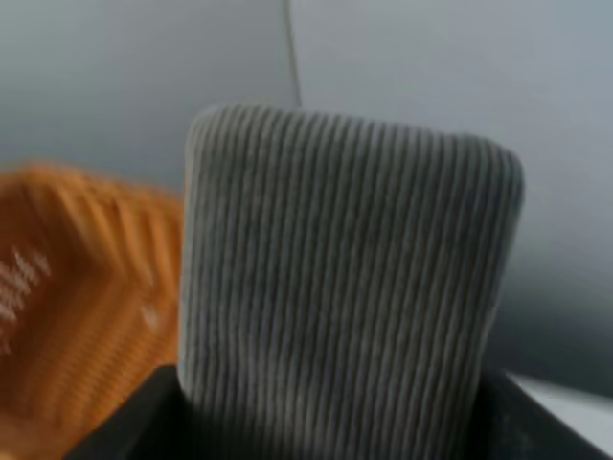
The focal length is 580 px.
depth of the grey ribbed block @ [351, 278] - 0.087 m.
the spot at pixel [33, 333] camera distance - 0.472 m.
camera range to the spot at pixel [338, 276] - 0.088 m.
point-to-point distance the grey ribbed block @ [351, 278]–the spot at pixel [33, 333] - 0.452 m.
